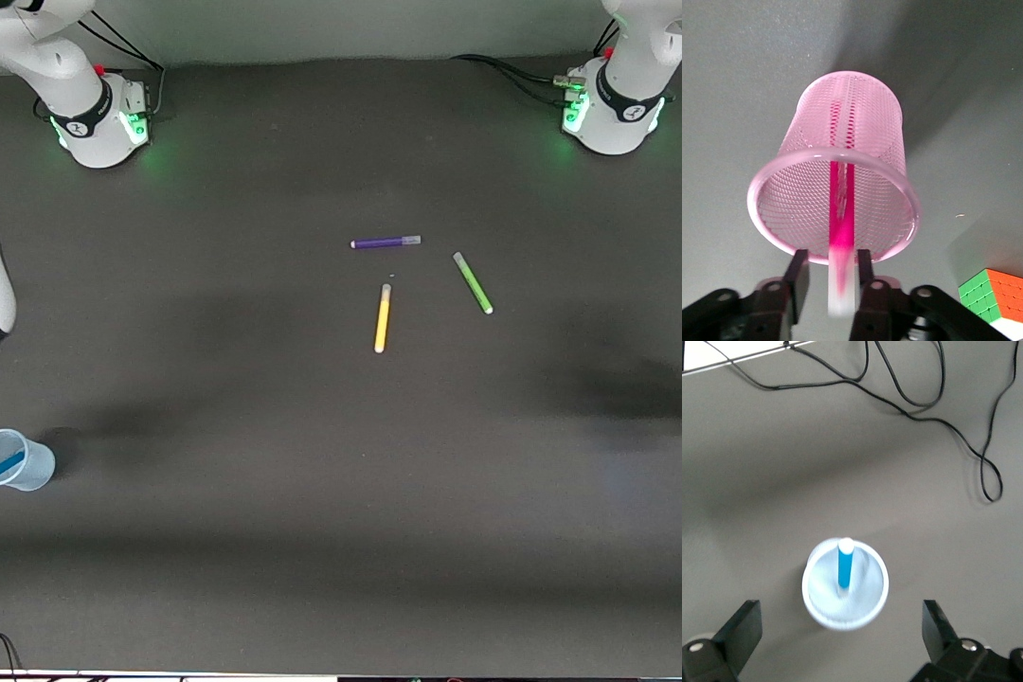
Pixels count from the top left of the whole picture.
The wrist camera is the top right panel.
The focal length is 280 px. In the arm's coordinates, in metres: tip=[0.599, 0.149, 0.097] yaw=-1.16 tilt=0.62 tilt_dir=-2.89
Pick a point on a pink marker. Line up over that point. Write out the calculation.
Pink marker: pixel (840, 213)
Spot straight below the gripper: (833, 277)
Gap right in the image ≈ 0.004 m
Gap up in the image ≈ 0.042 m
Image right, in the arm's axes = (cos(yaw), sin(yaw)) = (cos(-1.16), sin(-1.16)) = (0.399, -0.917)
Image up, in the arm's axes = (-sin(yaw), cos(yaw)) = (0.917, 0.399)
Move = gap right × image right + gap up × image up = 0.004 × (0.399, -0.917) + 0.042 × (0.917, 0.399) = (0.040, 0.013) m
New position = tip + move = (0.599, 0.149) + (0.040, 0.013) = (0.639, 0.162) m
Length of the move = √(0.040² + 0.013²) = 0.042 m
Lined up already (within 0.02 m)? 0.042 ≥ 0.02, so no
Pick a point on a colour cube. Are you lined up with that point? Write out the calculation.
Colour cube: pixel (1001, 302)
Spot straight below the gripper: (833, 277)
Gap right in the image ≈ 0.174 m
Gap up in the image ≈ -0.163 m
Image right, in the arm's axes = (cos(yaw), sin(yaw)) = (cos(-1.16), sin(-1.16)) = (0.399, -0.917)
Image up, in the arm's axes = (-sin(yaw), cos(yaw)) = (0.917, 0.399)
Move = gap right × image right + gap up × image up = 0.174 × (0.399, -0.917) + (-0.163) × (0.917, 0.399) = (-0.080, -0.225) m
New position = tip + move = (0.599, 0.149) + (-0.080, -0.225) = (0.519, -0.076) m
Length of the move = √((-0.080)² + (-0.225)²) = 0.239 m
Lined up (within 0.02 m)? 0.239 ≥ 0.02, so no
